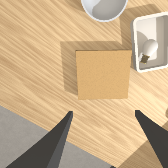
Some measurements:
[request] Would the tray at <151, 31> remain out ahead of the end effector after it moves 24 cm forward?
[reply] No.
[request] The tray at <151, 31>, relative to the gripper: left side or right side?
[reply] Easy: right.
